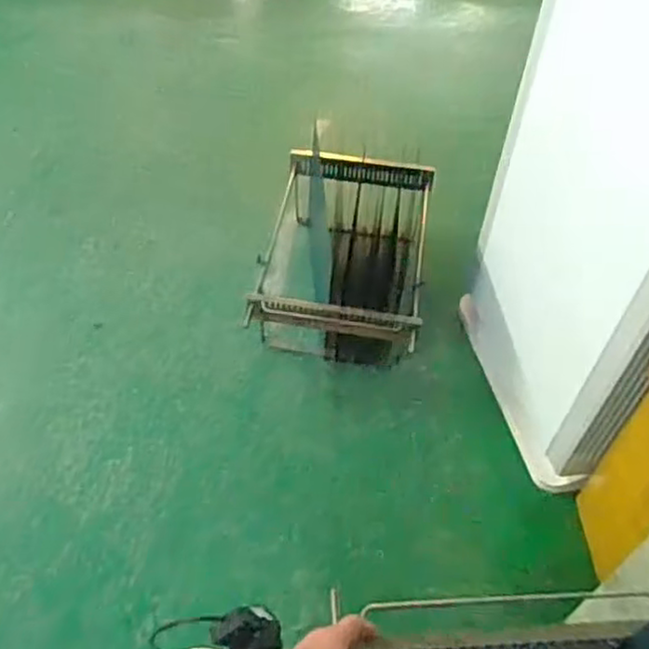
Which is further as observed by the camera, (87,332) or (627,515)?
(87,332)

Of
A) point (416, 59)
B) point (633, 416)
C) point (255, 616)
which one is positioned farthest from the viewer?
point (416, 59)

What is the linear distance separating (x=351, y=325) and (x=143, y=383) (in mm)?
564

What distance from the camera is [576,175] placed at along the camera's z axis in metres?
1.320

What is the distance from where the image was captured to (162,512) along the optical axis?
5.131ft

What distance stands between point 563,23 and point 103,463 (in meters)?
1.345

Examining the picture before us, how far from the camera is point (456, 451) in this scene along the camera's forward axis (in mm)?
1586

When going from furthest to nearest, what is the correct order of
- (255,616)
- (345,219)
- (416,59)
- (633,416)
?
(416,59), (345,219), (633,416), (255,616)

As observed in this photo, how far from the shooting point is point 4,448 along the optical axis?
1649 millimetres

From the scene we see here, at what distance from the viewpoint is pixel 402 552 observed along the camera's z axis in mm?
1451

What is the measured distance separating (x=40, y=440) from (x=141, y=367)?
28.7cm

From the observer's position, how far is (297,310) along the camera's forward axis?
1602 millimetres

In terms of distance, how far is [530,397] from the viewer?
1606 millimetres

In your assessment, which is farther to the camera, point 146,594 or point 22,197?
point 22,197

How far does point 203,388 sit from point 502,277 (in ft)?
2.602

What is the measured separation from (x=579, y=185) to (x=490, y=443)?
63.7 cm

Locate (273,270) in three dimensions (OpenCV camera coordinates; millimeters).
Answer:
(-144, -160, 1947)

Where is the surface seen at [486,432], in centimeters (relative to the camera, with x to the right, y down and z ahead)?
(38.3, 24.7, 164.0)

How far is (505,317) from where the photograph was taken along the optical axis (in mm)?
1619

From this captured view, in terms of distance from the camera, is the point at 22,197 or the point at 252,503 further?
the point at 22,197

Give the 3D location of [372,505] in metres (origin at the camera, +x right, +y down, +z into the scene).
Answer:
(0.107, 0.382, 1.527)

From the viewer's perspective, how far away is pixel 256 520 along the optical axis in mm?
1551

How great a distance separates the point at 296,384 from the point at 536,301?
2.049 ft
